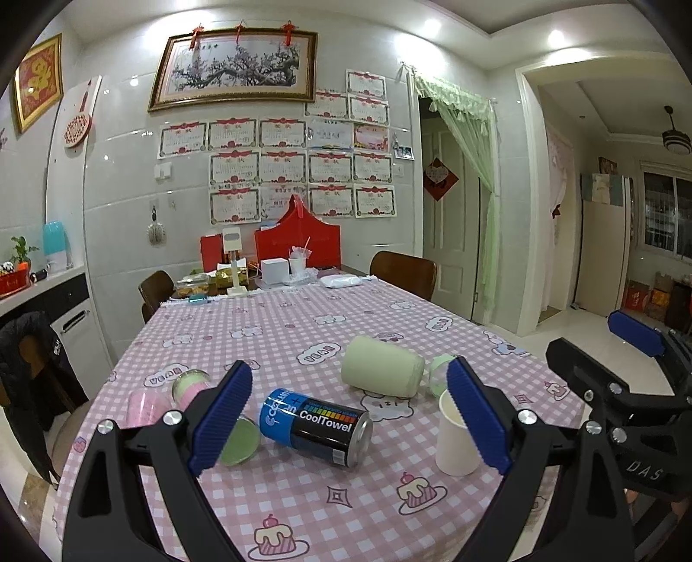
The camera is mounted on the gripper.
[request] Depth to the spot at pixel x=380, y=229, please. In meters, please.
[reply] around 1.619 meters
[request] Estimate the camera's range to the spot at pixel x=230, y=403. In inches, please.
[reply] around 3.5 inches
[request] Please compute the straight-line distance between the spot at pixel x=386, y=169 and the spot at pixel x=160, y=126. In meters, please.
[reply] around 1.378 meters
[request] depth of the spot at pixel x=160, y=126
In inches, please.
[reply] around 38.0 inches
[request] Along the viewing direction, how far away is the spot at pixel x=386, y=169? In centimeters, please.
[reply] around 153.5 centimeters
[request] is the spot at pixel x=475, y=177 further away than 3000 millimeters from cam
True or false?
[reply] false
